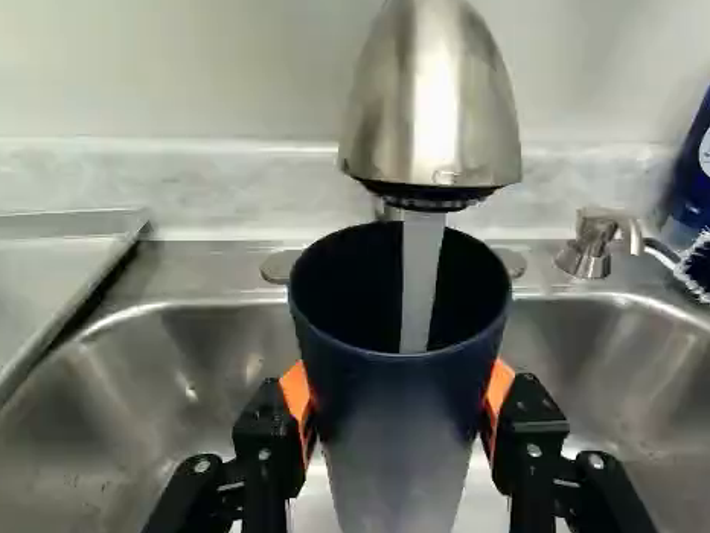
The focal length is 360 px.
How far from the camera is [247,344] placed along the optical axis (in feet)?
1.151

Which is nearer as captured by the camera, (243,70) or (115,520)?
(115,520)

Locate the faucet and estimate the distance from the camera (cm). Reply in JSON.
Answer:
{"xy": [434, 98], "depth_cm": 9.4}

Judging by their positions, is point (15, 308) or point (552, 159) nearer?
point (15, 308)

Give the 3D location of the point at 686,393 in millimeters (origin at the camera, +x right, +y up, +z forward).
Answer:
(298, -114, 288)

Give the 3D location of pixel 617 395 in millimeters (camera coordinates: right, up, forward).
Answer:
(273, -134, 343)

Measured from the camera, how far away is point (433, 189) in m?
0.090

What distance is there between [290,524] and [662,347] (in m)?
0.395

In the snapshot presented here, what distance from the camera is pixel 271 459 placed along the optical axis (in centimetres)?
12.0

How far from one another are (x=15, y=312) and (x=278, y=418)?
305 millimetres

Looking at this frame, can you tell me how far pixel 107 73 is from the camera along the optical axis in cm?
38.4

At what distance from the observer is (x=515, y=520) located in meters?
0.093

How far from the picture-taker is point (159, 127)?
1.339 ft

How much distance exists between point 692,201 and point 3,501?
0.625 metres

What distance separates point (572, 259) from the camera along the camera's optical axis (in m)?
0.351

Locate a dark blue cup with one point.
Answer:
(396, 425)

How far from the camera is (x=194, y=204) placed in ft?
1.377

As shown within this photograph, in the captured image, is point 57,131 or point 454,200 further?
point 57,131

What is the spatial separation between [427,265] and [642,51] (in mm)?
413
